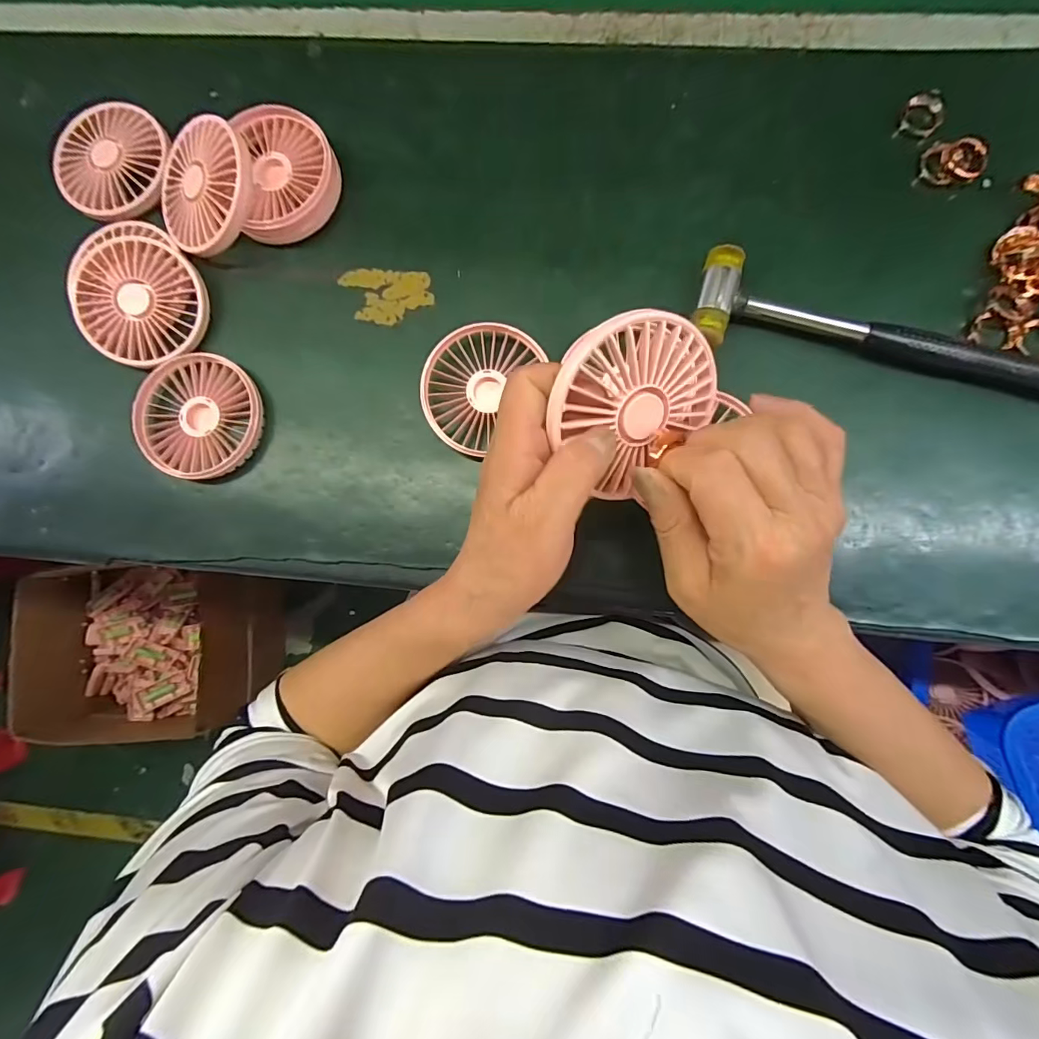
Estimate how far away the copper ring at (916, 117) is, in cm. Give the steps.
Opposite edges: (919, 91), (919, 143)
Physical size ≈ 3.6 cm
Apparent size = 143 − 91 = 52 px
Focal length ≈ 480 px
Depth = focal length × physical size / apparent size = 480 × 3.6 / 52 = 33.2 cm
